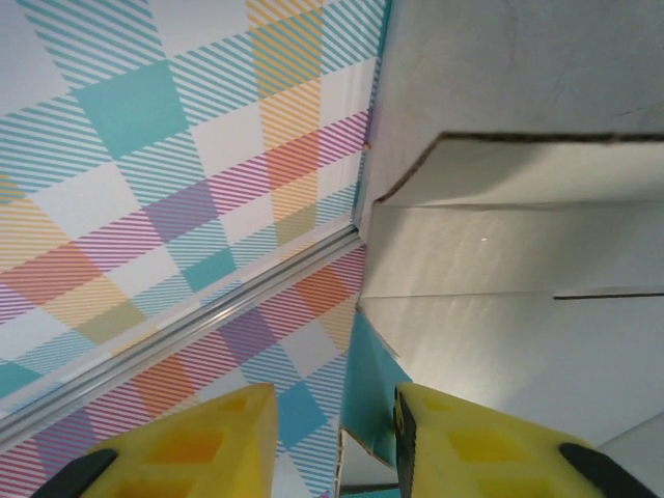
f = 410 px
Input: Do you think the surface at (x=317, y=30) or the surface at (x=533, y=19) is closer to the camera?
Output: The surface at (x=533, y=19).
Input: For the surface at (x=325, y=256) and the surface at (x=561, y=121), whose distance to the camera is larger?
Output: The surface at (x=325, y=256).
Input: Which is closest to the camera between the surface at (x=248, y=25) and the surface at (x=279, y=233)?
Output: The surface at (x=248, y=25).
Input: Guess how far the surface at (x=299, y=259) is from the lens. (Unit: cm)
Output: 85.7 centimetres.
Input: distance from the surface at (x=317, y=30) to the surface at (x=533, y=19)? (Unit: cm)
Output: 22.5 centimetres.
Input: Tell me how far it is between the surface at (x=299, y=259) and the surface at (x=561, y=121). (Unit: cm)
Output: 58.5 centimetres.
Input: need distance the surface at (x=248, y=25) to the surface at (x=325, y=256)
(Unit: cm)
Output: 53.9 centimetres.
